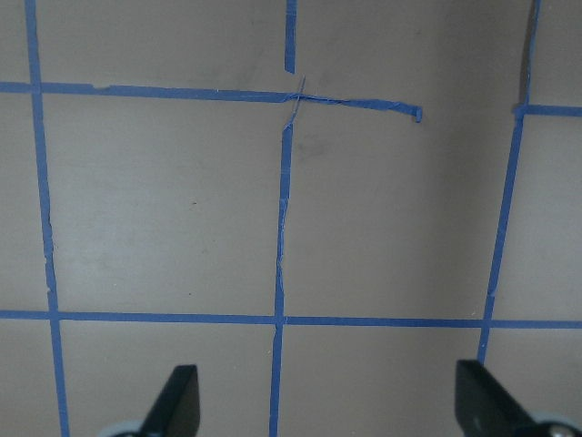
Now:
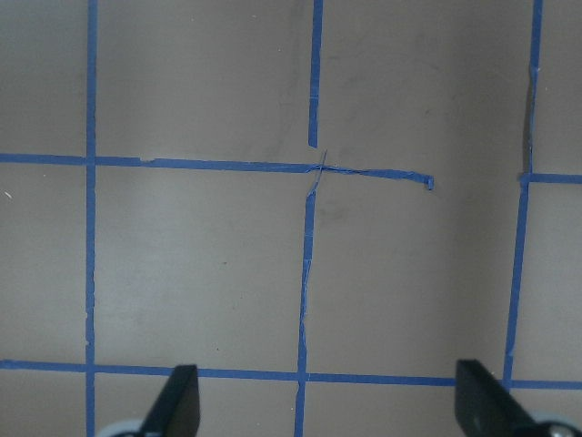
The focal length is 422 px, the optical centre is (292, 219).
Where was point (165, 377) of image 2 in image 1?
[136, 323]
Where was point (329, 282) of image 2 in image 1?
[308, 223]
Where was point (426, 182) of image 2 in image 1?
[413, 114]
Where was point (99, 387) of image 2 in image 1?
[66, 334]
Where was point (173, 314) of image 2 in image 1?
[140, 258]
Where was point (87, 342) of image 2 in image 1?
[49, 289]
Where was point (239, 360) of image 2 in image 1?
[213, 305]
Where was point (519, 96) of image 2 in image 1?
[520, 16]
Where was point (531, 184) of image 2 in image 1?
[526, 116]
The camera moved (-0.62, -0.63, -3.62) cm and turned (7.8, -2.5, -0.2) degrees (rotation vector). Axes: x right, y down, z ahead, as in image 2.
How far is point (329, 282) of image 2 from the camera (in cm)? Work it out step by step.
Same point in image 1: (308, 223)
Lens distortion: small
Without the rotation = (308, 223) rotated by (-7.8, 2.5, 0.2) degrees = (327, 281)
Shift in x = 327 - 329 = -2 px, too small to triangulate
Estimated depth ≈ 47.8 cm
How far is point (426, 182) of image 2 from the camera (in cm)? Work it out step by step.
Same point in image 1: (413, 114)
Lens distortion: small
Without the rotation = (413, 114) rotated by (-7.8, 2.5, 0.2) degrees = (430, 173)
Shift in y = 173 - 182 = -9 px, too small to triangulate
Estimated depth ≈ 46.7 cm
